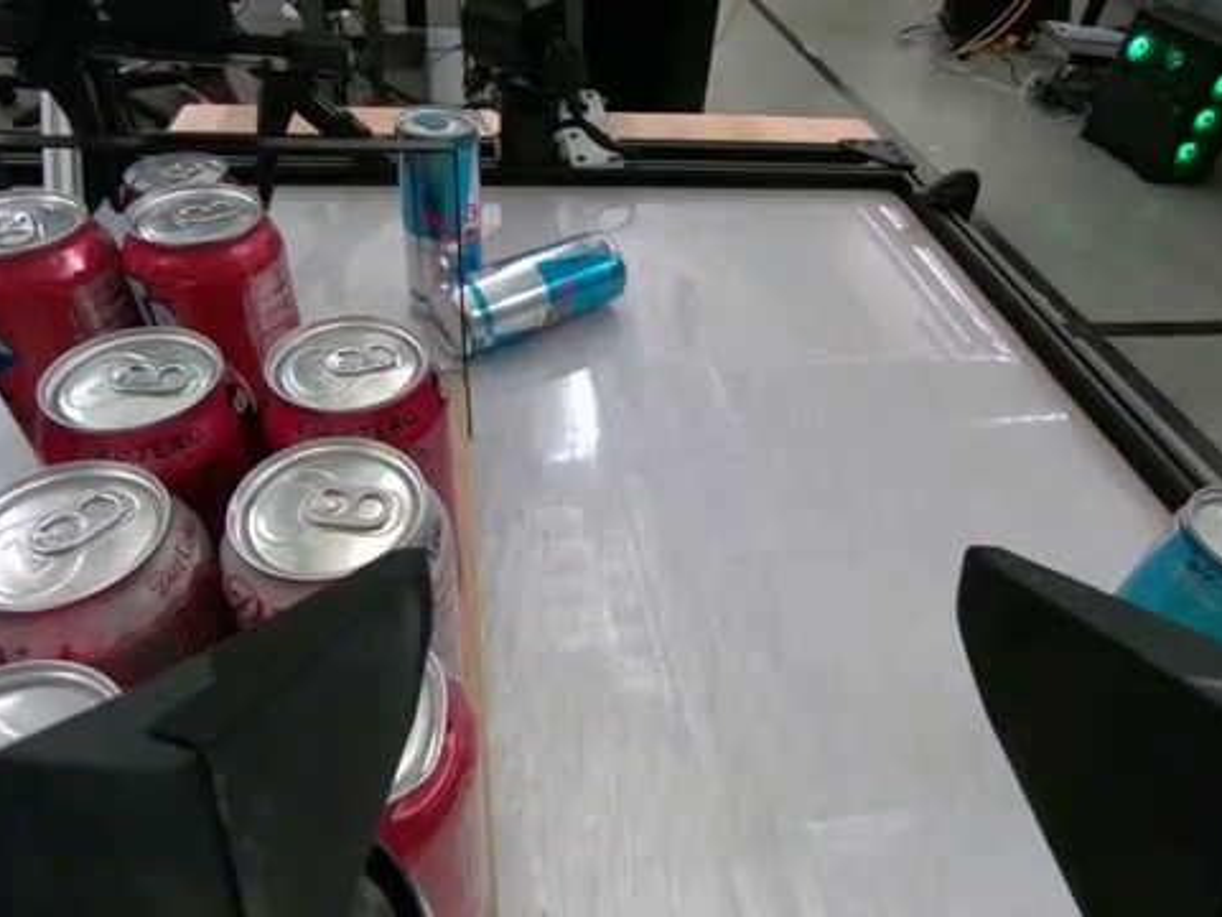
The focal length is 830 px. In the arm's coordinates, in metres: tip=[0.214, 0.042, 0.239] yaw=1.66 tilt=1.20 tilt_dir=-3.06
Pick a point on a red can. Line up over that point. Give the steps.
Red can: at (26, 258)
Spot straight below the gripper: below the picture
Error right in the picture ≈ -0.236 m
Error up in the picture ≈ 0.215 m
Picture right, in the arm's axes = (cos(yaw), sin(yaw)) = (cos(1.66), sin(1.66)) = (-0.089, 0.996)
Picture up, in the arm's axes = (-sin(yaw), cos(yaw)) = (-0.996, -0.089)
Move = error right × picture right + error up × picture up = -0.236 × (-0.089, 0.996) + 0.215 × (-0.996, -0.089) = (-0.193, -0.254) m
Goal = tip + move = (0.214, 0.042) + (-0.193, -0.254) = (0.021, -0.212) m
Distance to move = √((-0.193)² + (-0.254)²) = 0.319 m
Already lined up (within 0.02 m)? 0.319 ≥ 0.02, so no
